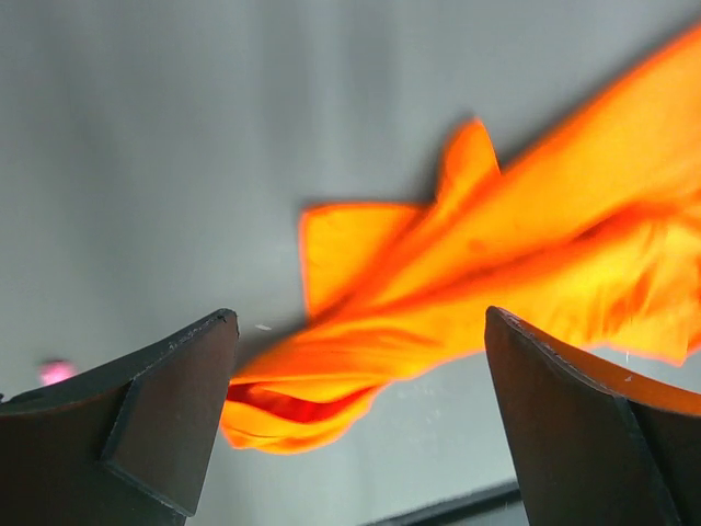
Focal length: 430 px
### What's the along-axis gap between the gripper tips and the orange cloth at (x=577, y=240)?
0.100 m

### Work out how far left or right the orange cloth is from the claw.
0.135 m right

